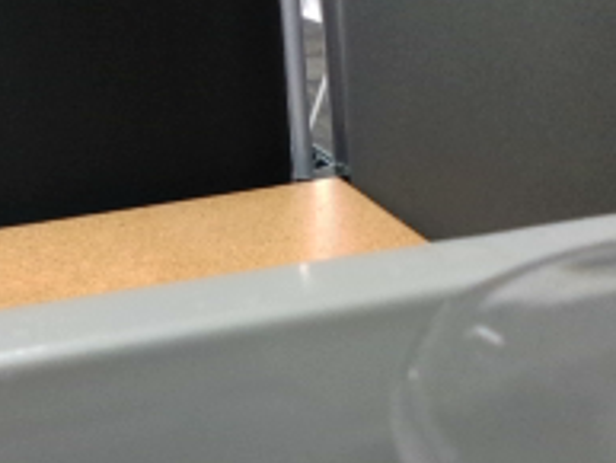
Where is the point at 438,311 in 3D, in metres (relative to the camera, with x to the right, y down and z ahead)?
(0.019, 0.012, 0.142)

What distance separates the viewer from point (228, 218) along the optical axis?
673 millimetres

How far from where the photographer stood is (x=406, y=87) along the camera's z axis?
628mm

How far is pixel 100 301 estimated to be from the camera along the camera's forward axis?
0.444ft

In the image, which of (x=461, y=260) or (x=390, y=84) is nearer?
(x=461, y=260)

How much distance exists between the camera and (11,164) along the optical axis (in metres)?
0.701

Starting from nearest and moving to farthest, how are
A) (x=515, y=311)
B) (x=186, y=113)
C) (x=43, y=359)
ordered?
(x=43, y=359) → (x=515, y=311) → (x=186, y=113)

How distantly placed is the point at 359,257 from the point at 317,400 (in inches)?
0.88

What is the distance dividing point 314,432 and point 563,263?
0.045 meters

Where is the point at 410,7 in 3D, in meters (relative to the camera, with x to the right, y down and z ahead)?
(0.062, -0.135, 0.604)

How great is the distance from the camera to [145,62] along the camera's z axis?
72.1cm

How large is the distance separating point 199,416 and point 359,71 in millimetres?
581

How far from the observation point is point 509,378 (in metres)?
0.149

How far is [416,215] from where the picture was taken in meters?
0.641

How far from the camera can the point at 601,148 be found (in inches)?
17.57

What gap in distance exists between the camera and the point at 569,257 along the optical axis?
14.8cm

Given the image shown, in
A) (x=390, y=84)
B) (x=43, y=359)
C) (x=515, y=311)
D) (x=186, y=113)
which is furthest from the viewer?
(x=186, y=113)

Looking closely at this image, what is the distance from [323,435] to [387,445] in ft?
0.034

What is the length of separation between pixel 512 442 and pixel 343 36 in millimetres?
590

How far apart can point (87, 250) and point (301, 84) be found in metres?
0.232

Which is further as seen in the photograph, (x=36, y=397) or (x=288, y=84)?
(x=288, y=84)

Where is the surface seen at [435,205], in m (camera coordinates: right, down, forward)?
(0.080, -0.016, 0.613)
